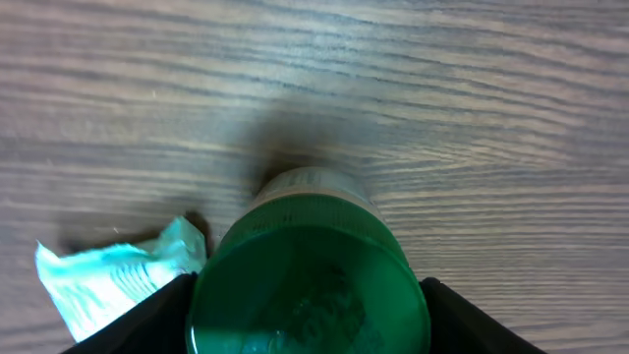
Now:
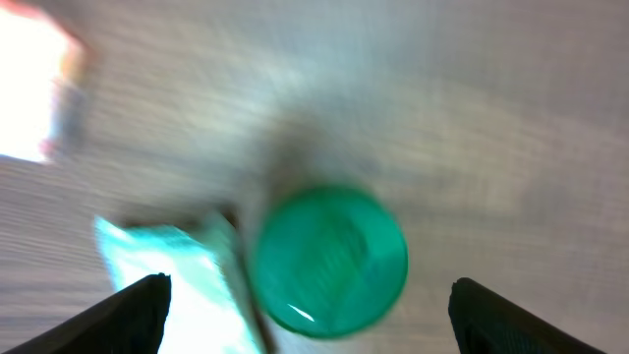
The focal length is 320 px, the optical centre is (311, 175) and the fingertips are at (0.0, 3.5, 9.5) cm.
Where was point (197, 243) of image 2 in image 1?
[153, 260]
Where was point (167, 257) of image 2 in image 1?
[117, 281]
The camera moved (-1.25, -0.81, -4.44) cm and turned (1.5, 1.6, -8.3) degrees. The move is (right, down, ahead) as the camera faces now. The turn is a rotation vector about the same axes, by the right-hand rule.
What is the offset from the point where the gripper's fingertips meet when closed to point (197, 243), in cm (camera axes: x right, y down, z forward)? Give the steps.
Match in image 1: (153, 260)
Lens distortion: small
With the camera's turn undone = (153, 260) rotated by (-1.5, -1.6, 8.3) degrees = (129, 245)
Shift in x = 129 - 197 = -68 px
Pixels from centre = 129 - 311 = -182 px
Depth = (focal length × move right - pixels from centre × move ahead) / shift = (320 × (-1.25) - (-182) × (-4.44)) / (-68) = (-400 - 808.08) / (-68) = -1208.08 / (-68) = 17.8 cm
Right of the camera = (x - centre x) × depth / focal length = (197 - 311) × 17.8 / 320 = -6.3 cm
Down from the camera = (y - centre y) × depth / focal length = (243 - 175) × 17.8 / 320 = 3.8 cm
From the fingertips = (right, down, depth) - fingertips = (-6.3, 3.8, 17.8) - (0.0, 3.5, 9.5) = (-6.3, 0.3, 8.3) cm
Between the fingers? no
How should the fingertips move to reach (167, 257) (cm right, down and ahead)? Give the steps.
Match in image 1: (117, 281)
Lens distortion: small
With the camera's turn undone = (117, 281) rotated by (-1.5, -1.6, 8.3) degrees = (89, 262)
Shift in x = 89 - 167 = -78 px
Pixels from centre = 89 - 311 = -222 px
Depth = (focal length × move right - pixels from centre × move ahead) / shift = (320 × (-1.25) - (-222) × (-4.44)) / (-78) = (-400 - 985.68) / (-78) = -1385.68 / (-78) = 17.8 cm
Right of the camera = (x - centre x) × depth / focal length = (167 - 311) × 17.8 / 320 = -8.0 cm
Down from the camera = (y - centre y) × depth / focal length = (257 - 175) × 17.8 / 320 = 4.6 cm
From the fingertips = (right, down, depth) - fingertips = (-8.0, 4.6, 17.8) - (0.0, 3.5, 9.5) = (-8.0, 1.1, 8.3) cm
Between the fingers? no
